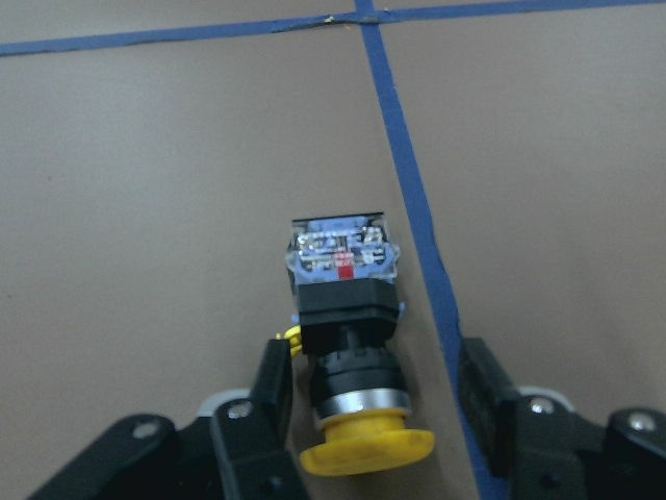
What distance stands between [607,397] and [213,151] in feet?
0.591

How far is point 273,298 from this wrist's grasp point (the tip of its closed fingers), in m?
0.048

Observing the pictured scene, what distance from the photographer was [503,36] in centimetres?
25.2

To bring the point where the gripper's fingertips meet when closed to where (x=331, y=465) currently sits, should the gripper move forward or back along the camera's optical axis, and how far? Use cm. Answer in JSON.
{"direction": "back", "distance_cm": 2.9}

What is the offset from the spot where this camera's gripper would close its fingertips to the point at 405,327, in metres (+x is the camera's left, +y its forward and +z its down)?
(-0.012, 0.019, -0.010)

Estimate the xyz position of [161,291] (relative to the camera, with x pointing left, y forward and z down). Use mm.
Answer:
(67, 181, 16)

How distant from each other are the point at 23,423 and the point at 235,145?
13.0 centimetres

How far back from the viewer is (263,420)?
11.1cm

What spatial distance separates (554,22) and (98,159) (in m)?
0.238

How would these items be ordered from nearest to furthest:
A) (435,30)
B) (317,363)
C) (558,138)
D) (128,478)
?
1. (128,478)
2. (317,363)
3. (558,138)
4. (435,30)

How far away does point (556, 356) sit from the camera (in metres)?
0.175

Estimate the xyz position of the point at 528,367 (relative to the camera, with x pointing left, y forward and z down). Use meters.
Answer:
(-0.066, 0.172, 0.042)

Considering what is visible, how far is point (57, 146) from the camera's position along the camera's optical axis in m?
0.210

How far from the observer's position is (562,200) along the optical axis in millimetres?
206

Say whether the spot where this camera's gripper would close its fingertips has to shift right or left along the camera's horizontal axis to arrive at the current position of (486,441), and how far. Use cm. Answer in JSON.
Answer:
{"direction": "right", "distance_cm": 2.8}

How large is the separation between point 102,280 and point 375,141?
0.126 metres

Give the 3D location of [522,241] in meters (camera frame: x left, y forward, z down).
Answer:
(-0.073, 0.196, -0.003)

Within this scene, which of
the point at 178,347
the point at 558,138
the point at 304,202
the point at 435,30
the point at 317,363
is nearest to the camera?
the point at 317,363

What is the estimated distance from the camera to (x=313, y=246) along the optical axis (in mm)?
160

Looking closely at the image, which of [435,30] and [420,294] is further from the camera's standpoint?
[435,30]

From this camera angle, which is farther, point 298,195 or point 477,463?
point 298,195

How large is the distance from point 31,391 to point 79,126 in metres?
0.115

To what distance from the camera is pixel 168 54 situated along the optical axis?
23.8 cm

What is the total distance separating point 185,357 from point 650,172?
209 mm

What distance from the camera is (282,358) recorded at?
14.3cm

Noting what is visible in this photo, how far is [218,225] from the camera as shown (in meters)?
0.195

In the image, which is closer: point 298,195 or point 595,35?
point 298,195
